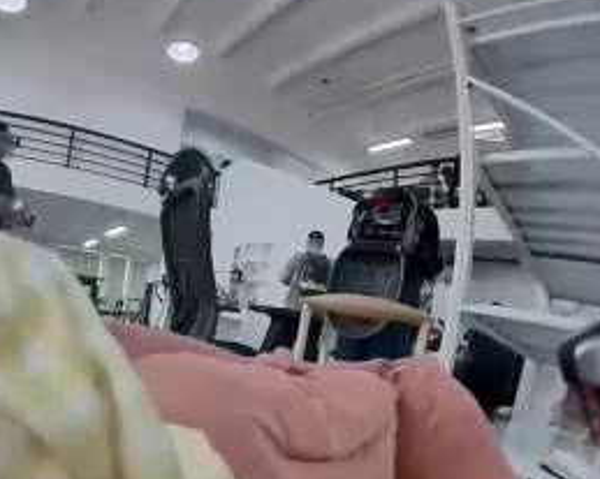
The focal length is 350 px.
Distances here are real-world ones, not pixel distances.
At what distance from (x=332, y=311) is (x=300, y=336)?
0.464 feet

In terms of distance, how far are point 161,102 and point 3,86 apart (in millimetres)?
2937

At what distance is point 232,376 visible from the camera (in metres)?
0.26

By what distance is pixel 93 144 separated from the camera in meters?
5.88

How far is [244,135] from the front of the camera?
330.44 inches

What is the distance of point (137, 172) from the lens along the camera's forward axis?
645.1cm

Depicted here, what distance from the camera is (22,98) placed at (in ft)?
16.41

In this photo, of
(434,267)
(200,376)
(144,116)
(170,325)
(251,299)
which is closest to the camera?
(200,376)

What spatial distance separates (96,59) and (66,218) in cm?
312.1

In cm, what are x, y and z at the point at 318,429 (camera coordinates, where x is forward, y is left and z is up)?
(28.5, -2.6, -15.9)

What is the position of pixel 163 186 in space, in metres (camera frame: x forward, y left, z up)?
(1.330, 0.499, 0.226)

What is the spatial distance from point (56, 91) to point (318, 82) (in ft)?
17.10

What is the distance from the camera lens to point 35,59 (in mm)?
5206

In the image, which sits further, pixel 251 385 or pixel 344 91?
pixel 344 91

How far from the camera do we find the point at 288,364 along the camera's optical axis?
362 mm

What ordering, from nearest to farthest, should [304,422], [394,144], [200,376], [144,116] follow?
[200,376] → [304,422] → [144,116] → [394,144]

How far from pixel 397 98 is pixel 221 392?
889.9 cm

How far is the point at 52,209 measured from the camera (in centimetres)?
562.1

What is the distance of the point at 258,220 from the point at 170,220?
16.444ft

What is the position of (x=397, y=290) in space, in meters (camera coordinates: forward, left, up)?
(1.613, -0.421, -0.202)

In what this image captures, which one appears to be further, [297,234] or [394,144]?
[394,144]

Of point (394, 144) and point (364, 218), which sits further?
point (394, 144)

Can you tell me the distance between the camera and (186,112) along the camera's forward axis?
7.35m
